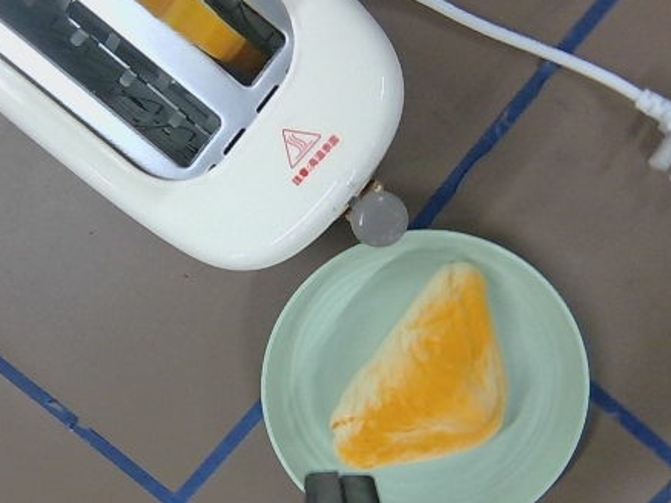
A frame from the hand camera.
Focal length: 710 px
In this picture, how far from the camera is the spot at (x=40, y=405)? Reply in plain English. I'd estimate 47.0 cm.
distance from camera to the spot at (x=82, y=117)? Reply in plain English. It's 28.7 cm away.
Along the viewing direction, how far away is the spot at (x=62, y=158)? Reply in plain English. Maybe 29.0 cm.
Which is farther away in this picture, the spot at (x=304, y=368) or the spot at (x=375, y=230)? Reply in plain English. It's the spot at (x=304, y=368).
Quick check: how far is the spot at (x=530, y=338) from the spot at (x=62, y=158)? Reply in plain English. Straight line: 30.1 cm.
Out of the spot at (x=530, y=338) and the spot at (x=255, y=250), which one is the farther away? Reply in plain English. The spot at (x=530, y=338) is the more distant one.
